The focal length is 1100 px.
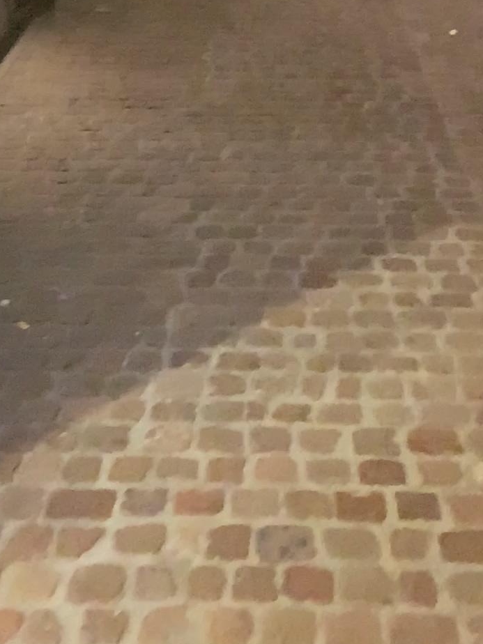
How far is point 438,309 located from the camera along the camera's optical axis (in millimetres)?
2851

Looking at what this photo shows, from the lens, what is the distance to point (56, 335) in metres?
2.75

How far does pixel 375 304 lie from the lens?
113 inches

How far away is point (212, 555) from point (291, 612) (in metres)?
0.20

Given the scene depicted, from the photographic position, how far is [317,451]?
232 centimetres

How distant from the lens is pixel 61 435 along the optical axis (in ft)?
7.82

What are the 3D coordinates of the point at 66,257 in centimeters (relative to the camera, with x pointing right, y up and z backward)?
(-50, 18, -314)

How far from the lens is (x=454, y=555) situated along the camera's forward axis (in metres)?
2.03

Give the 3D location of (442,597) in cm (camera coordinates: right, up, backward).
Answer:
(34, -47, -193)

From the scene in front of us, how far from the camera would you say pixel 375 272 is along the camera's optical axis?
3041mm

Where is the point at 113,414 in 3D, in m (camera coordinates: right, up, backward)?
(-0.28, -0.20, -2.45)

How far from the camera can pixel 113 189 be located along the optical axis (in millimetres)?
3593

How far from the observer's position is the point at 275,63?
489cm
